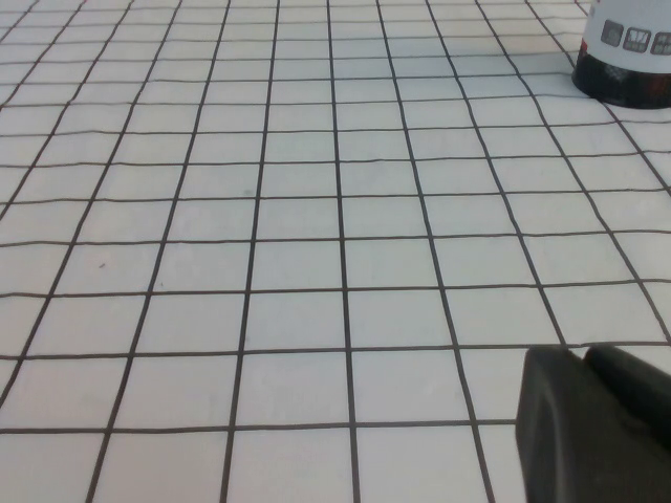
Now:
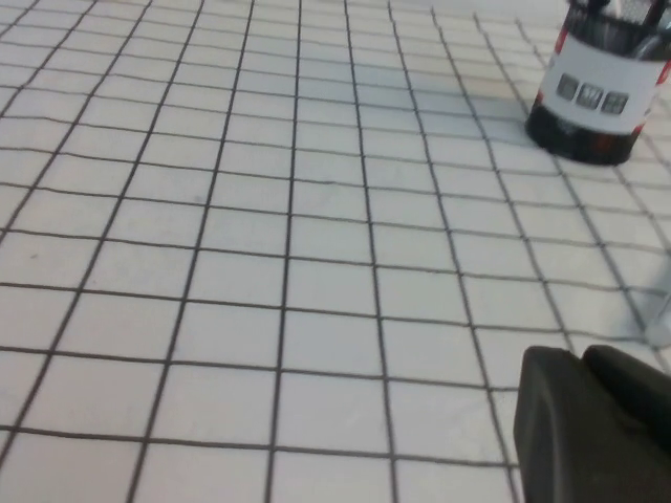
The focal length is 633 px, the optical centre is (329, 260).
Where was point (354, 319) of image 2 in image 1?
[417, 292]
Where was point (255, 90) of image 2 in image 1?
[291, 78]
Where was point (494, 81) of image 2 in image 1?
[535, 36]
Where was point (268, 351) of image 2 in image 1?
[336, 332]
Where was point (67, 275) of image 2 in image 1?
[135, 280]
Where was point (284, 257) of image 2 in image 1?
[339, 239]
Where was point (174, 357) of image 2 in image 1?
[246, 348]
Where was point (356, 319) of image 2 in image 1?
[419, 292]
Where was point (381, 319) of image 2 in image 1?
[443, 289]
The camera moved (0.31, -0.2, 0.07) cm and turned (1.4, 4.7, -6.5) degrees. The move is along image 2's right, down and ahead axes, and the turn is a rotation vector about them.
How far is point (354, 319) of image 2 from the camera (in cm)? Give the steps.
In image 1: (417, 292)
Lens distortion: small
Without the rotation = (417, 292) rotated by (-1.4, -4.7, 6.5) degrees = (360, 314)
Shift in x = 360 - 354 = 6 px, too small to triangulate
Depth ≈ 31.6 cm
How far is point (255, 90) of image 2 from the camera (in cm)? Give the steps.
In image 1: (291, 78)
Lens distortion: small
Without the rotation = (291, 78) rotated by (-1.4, -4.7, 6.5) degrees = (259, 87)
Shift in x = 259 - 255 = 4 px, too small to triangulate
Depth ≈ 50.1 cm
